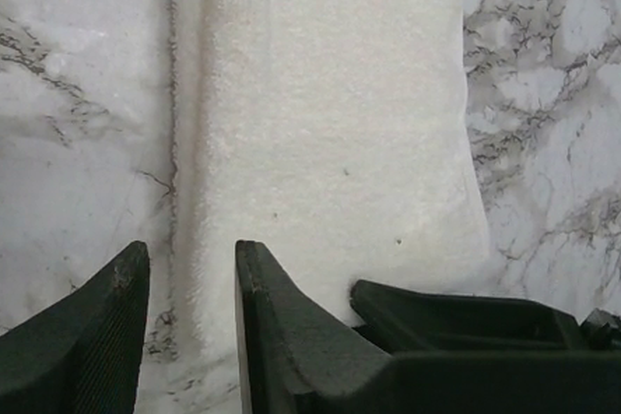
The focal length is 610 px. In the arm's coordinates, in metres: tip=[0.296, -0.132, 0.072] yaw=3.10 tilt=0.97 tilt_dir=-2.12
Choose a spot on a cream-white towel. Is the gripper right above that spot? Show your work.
Cream-white towel: at (325, 150)
Spot straight below the gripper: (86, 224)
Error right in the picture ≈ 0.098 m
Error up in the picture ≈ 0.023 m
Picture right, in the arm's axes = (cos(yaw), sin(yaw)) = (cos(3.10), sin(3.10)) = (-0.999, 0.042)
Picture up, in the arm's axes = (-sin(yaw), cos(yaw)) = (-0.042, -0.999)
Move = error right · picture right + error up · picture up = 0.098 · (-0.999, 0.042) + 0.023 · (-0.042, -0.999) = (-0.099, -0.019) m
Target = tip + move = (0.296, -0.132) + (-0.099, -0.019) = (0.197, -0.151) m
Distance to move = √((-0.099)² + (-0.019)²) = 0.101 m
Lined up (within 0.02 m)? 0.101 ≥ 0.02, so no
